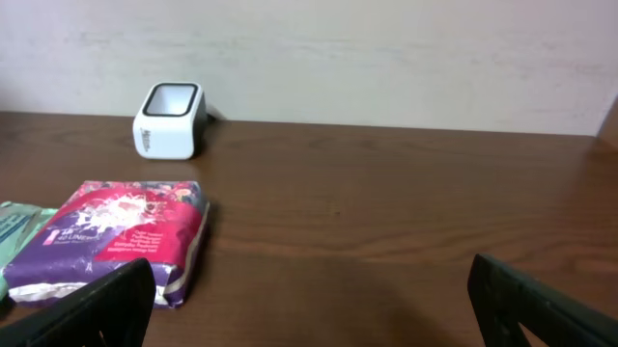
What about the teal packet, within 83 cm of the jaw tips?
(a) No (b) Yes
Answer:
b
